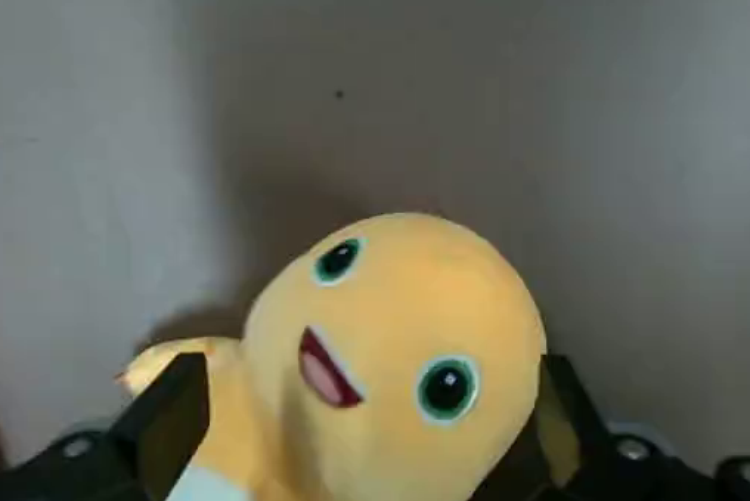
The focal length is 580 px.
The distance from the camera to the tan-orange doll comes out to 5 in.
